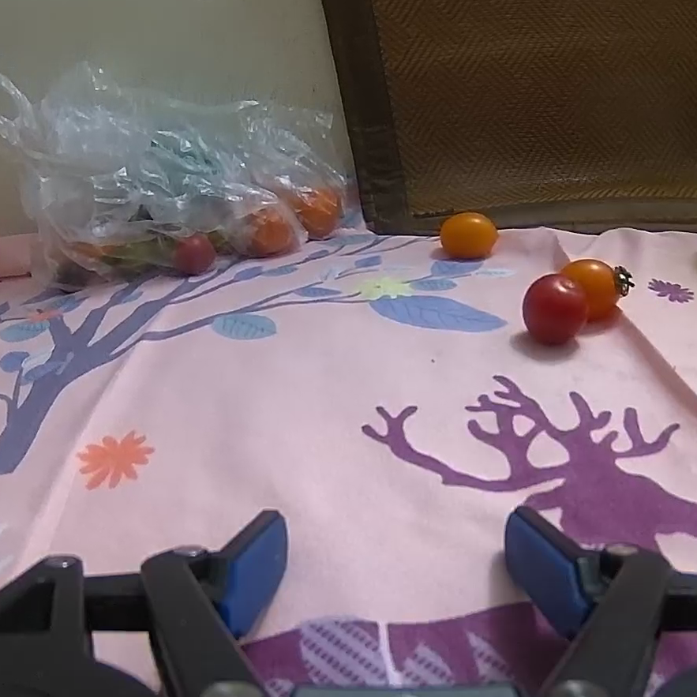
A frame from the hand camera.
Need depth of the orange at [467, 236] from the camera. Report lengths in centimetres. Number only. 34.2
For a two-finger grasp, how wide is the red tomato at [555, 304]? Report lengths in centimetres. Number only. 2.7
